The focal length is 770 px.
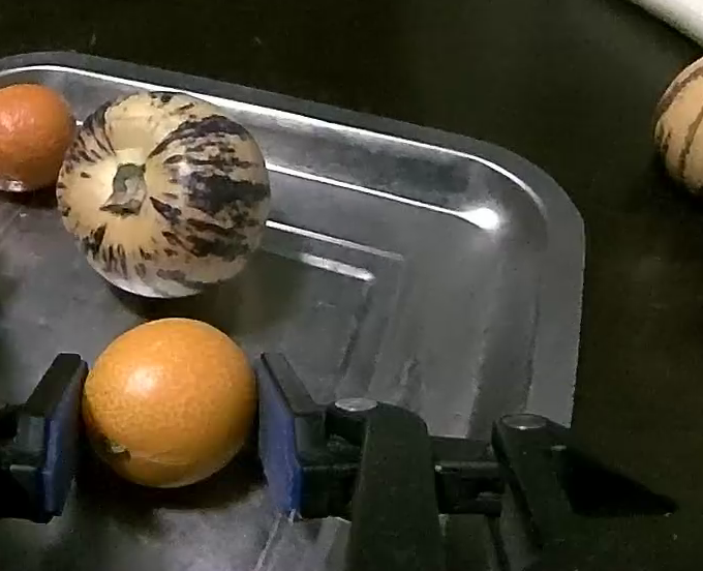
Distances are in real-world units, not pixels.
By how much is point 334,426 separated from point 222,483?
62 mm

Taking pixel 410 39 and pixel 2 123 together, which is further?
pixel 410 39

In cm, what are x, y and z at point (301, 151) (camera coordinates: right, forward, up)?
(-1.5, 23.6, 4.1)

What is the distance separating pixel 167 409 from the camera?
12.9 cm

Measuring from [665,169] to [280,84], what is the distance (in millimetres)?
146

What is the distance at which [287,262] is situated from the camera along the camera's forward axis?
21.2 centimetres

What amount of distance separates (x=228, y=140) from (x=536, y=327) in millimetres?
86

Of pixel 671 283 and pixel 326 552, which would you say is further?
pixel 671 283

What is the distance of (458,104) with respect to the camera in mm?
277

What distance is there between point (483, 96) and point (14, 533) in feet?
0.716

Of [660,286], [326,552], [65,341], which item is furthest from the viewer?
[660,286]

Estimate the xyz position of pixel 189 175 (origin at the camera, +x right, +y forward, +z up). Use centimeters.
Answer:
(-3.5, 16.5, 2.4)

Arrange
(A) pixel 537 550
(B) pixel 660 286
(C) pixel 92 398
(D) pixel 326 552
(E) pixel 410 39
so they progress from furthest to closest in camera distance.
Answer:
(E) pixel 410 39 → (B) pixel 660 286 → (D) pixel 326 552 → (C) pixel 92 398 → (A) pixel 537 550

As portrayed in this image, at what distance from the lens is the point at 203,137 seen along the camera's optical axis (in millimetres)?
169

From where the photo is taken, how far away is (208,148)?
168mm

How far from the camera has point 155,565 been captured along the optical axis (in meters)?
0.149

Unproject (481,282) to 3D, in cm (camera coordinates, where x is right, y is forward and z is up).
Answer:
(3.6, 21.3, 0.0)

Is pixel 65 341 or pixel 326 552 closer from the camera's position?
pixel 326 552

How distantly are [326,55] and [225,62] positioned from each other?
40 mm

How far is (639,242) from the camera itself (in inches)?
9.30

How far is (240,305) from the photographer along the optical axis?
0.656 feet

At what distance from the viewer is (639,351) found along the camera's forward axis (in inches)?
8.10

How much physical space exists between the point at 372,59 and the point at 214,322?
0.144 meters
